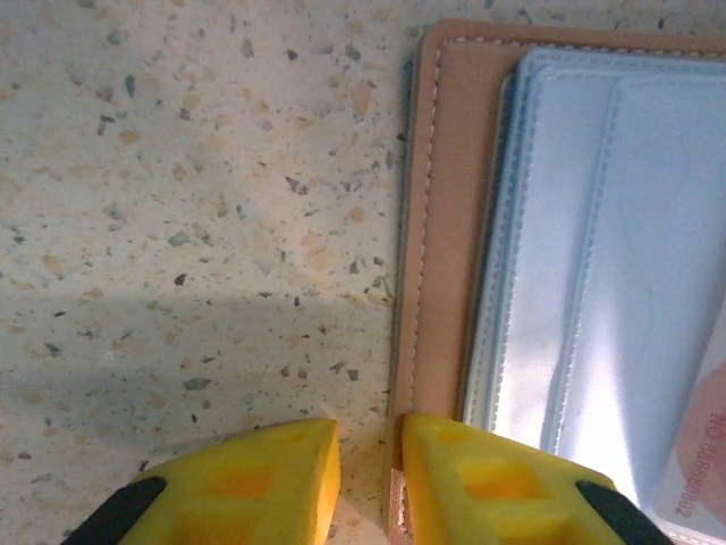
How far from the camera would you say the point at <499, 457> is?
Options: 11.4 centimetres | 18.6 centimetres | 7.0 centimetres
7.0 centimetres
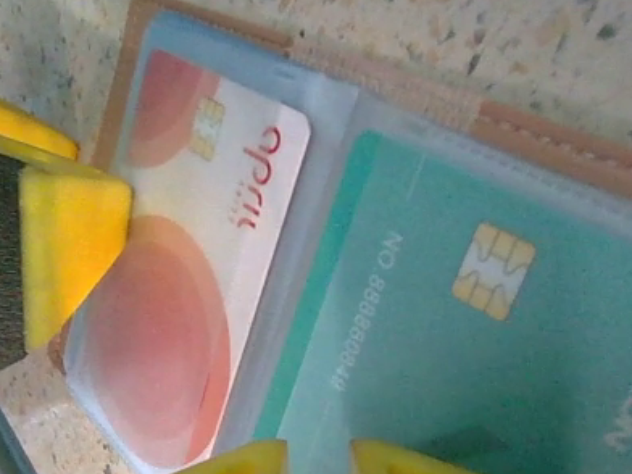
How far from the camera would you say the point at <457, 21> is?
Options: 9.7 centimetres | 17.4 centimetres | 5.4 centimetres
9.7 centimetres
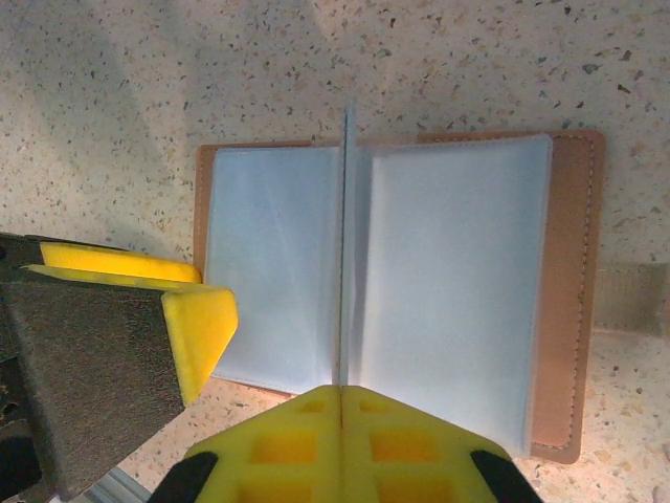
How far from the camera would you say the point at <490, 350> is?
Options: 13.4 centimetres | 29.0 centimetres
13.4 centimetres
